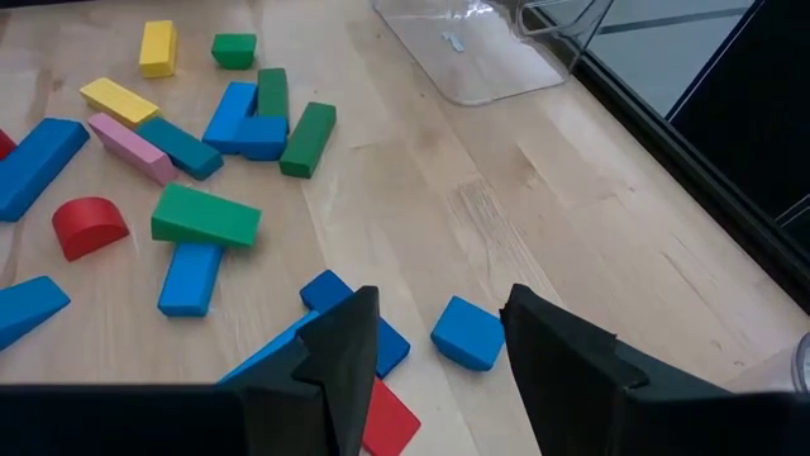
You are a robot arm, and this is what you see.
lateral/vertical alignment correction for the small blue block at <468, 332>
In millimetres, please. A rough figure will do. right by 25mm / down by 81mm
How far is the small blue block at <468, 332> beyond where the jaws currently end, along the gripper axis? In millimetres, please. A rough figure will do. 104mm
